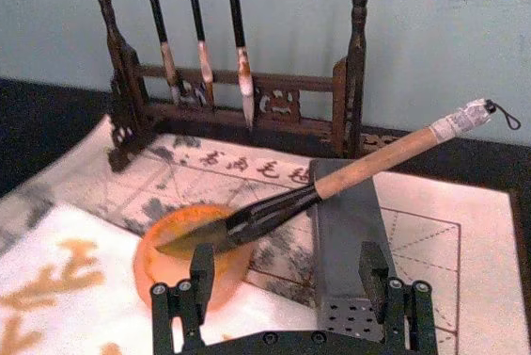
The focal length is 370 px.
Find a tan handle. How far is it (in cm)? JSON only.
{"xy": [421, 140], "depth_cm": 21.9}
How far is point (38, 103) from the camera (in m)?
0.614
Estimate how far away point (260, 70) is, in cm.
48.5
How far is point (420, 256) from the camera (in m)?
0.283
